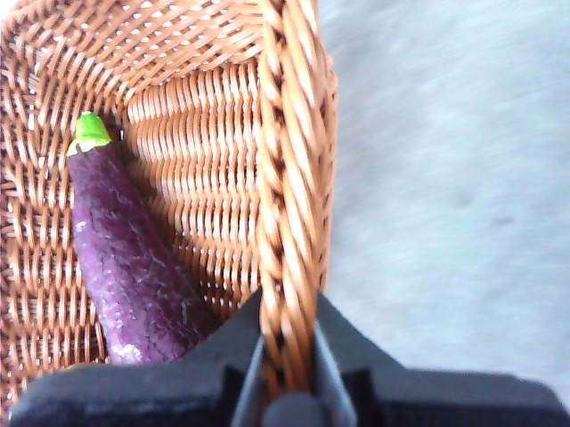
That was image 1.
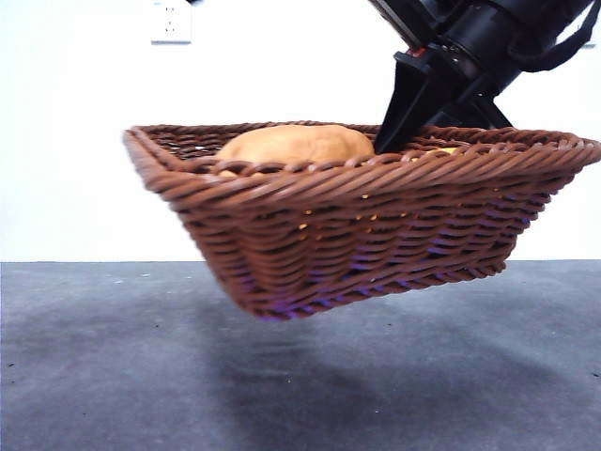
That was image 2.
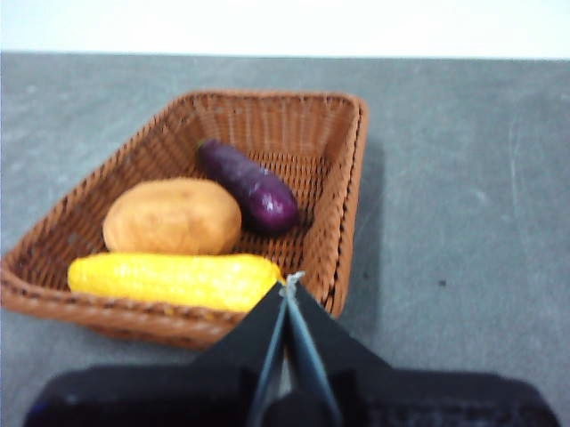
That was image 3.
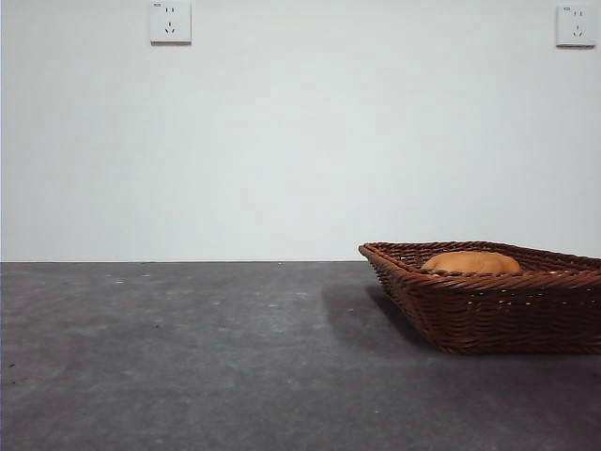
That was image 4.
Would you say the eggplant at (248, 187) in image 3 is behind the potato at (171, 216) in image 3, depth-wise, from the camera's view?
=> yep
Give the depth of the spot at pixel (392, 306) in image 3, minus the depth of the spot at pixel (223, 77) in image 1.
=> 56 mm
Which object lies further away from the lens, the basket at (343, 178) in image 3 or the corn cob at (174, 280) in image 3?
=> the basket
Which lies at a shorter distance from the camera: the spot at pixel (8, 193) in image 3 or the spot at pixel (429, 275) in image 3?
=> the spot at pixel (429, 275) in image 3
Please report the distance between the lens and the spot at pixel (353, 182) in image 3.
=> ~276 mm
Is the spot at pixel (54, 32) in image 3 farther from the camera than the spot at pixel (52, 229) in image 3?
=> yep
